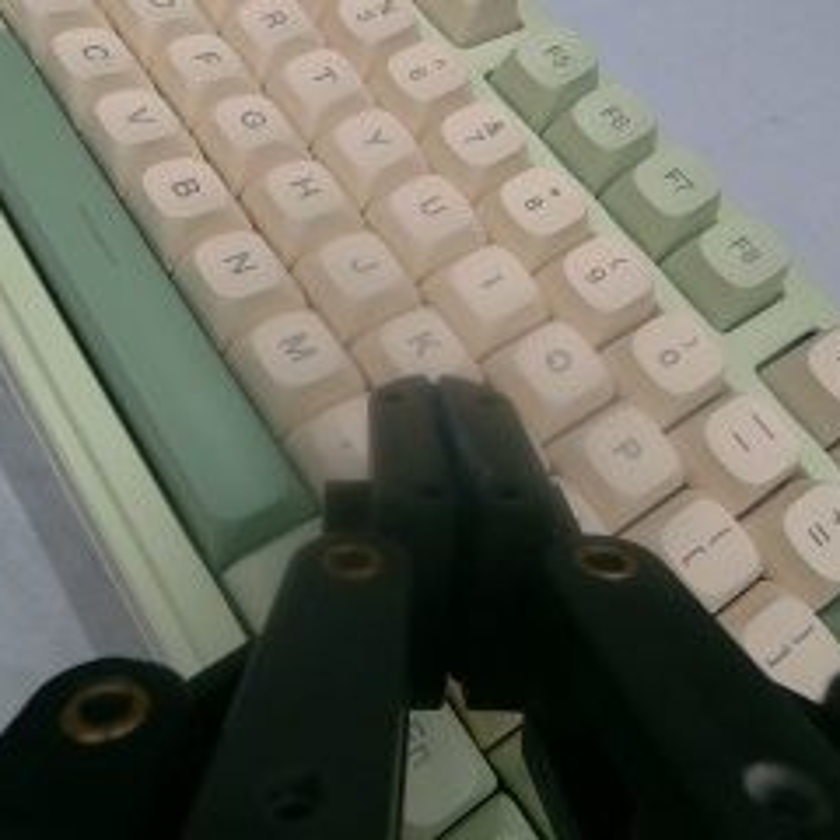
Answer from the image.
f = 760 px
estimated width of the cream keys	16 millimeters
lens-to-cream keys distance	135 millimeters
